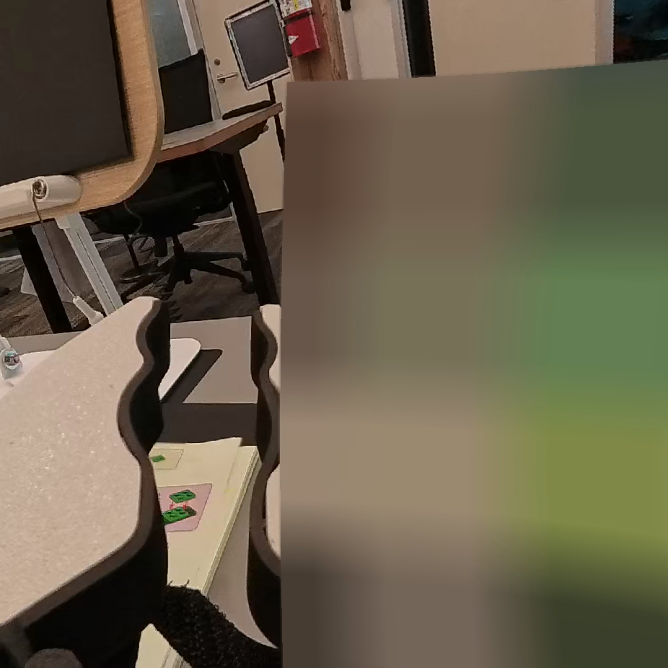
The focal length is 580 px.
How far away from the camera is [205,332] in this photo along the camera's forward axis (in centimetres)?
51.5

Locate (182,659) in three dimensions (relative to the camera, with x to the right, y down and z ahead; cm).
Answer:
(-6.1, 12.6, 21.3)

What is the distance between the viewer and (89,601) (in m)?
0.06

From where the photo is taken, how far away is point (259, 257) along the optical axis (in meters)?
2.07

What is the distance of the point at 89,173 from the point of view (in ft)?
1.09

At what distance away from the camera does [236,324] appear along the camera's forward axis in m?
0.51

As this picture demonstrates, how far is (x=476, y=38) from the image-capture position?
3.42 meters

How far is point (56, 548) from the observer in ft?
0.21

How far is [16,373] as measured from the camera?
1.571ft

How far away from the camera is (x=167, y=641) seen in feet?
0.68
